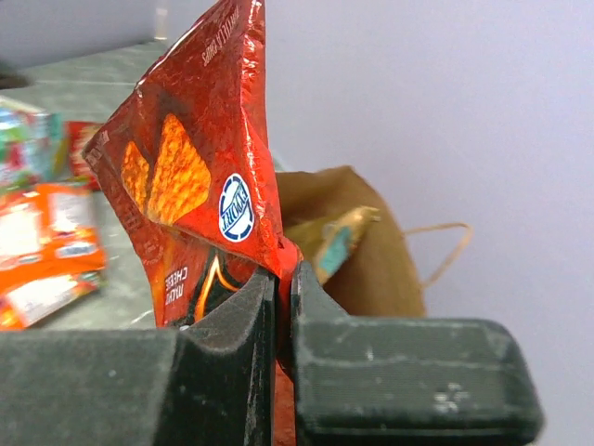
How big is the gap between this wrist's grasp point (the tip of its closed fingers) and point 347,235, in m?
0.31

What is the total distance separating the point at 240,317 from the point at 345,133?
606mm

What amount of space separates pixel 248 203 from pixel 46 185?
1.775 ft

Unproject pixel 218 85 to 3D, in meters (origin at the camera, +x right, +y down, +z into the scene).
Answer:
(-0.034, -0.054, 0.145)

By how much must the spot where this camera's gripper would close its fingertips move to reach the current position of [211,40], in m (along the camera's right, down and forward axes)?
(-0.035, -0.091, 0.000)

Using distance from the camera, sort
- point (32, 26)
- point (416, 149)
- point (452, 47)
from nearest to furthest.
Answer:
point (452, 47) < point (416, 149) < point (32, 26)

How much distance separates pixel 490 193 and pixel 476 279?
0.17 metres

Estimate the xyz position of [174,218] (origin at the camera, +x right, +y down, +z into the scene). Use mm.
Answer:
(-60, -1, 169)

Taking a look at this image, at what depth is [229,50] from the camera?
13.9 cm

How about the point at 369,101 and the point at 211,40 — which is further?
the point at 369,101

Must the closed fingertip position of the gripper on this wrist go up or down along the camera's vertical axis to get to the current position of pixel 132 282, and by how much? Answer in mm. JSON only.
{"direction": "down", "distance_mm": 79}

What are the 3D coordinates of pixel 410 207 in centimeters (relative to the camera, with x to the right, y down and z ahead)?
(18.9, -2.2, 64.7)

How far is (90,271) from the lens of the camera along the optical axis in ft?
1.69

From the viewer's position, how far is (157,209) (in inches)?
7.20

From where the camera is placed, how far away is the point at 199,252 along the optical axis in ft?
0.59

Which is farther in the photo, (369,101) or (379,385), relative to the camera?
(369,101)

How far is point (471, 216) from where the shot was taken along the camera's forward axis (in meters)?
0.58

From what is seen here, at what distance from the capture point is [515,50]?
431 millimetres

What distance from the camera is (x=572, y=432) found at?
2.097 feet

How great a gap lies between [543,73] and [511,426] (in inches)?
20.16

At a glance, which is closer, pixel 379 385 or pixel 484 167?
pixel 379 385

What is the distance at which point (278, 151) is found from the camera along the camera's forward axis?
791 millimetres

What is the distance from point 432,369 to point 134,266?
0.61 metres

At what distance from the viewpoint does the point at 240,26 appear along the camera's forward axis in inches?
5.32

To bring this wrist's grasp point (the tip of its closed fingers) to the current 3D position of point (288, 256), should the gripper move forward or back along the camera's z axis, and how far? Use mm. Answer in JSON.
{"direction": "back", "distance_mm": 23}

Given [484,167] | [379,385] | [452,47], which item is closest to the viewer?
[379,385]

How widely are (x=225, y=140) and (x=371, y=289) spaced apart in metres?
0.40
